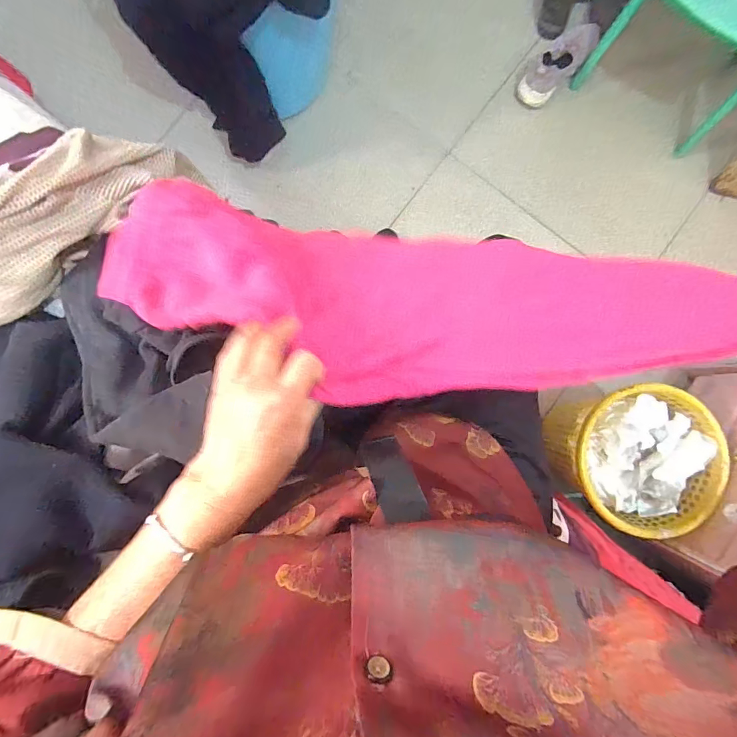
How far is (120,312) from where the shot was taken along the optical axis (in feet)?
1.394

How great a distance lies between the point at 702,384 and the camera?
0.889 meters

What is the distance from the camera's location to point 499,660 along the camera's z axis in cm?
19.3

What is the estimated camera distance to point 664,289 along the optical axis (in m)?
0.451

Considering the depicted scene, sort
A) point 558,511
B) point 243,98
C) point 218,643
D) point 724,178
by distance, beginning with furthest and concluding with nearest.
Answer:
point 724,178 → point 243,98 → point 558,511 → point 218,643

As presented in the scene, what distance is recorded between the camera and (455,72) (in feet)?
3.359

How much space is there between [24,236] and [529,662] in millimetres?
551

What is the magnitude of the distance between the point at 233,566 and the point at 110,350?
0.322 meters

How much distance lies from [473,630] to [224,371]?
0.238m

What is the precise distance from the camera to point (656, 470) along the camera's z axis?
0.746 m

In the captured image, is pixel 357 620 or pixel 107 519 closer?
pixel 357 620

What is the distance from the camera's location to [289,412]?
0.995 ft

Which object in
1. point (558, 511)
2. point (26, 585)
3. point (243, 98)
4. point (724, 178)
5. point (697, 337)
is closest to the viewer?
point (26, 585)

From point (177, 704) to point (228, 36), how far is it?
994 mm

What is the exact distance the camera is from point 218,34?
763 millimetres

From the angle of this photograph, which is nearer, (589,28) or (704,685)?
(704,685)

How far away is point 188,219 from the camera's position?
407 millimetres

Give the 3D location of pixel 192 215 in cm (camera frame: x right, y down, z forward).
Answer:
(-18.0, -15.6, 40.9)

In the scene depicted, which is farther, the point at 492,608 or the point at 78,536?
the point at 78,536

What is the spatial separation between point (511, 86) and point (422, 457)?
42.06 inches

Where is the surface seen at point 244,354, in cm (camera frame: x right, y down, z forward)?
(-9.8, -1.1, 31.5)

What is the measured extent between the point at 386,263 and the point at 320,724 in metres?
0.429

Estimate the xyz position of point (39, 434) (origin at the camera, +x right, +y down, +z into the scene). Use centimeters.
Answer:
(-32.5, 6.5, 39.6)
